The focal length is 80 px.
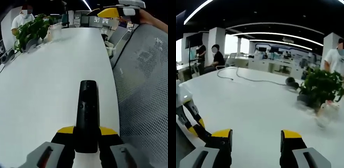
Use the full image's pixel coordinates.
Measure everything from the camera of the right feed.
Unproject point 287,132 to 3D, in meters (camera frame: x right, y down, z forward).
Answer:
(0.037, 0.063, 0.090)

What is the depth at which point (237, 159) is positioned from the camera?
0.526ft

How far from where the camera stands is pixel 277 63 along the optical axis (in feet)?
9.28

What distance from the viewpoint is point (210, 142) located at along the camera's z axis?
0.186ft

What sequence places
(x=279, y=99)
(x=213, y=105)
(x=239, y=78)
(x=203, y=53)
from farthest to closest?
1. (x=203, y=53)
2. (x=239, y=78)
3. (x=279, y=99)
4. (x=213, y=105)

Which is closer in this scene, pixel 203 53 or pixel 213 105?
pixel 213 105

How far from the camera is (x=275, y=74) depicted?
111.1 centimetres

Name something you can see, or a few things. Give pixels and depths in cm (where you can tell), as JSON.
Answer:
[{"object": "cable", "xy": [247, 79]}, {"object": "potted green plant", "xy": [322, 85], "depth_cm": 39.9}]

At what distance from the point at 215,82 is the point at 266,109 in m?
0.52

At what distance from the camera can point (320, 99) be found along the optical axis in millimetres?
418

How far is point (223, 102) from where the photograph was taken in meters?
0.42

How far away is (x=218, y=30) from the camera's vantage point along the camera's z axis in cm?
281.1

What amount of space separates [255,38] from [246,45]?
0.83m

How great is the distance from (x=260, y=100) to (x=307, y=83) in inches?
14.10

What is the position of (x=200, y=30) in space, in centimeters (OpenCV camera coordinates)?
(-289.2, -278.3, 261.7)

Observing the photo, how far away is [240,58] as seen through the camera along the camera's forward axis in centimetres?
315.7

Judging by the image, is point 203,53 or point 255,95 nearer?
point 255,95

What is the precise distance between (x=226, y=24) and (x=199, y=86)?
4.05 m
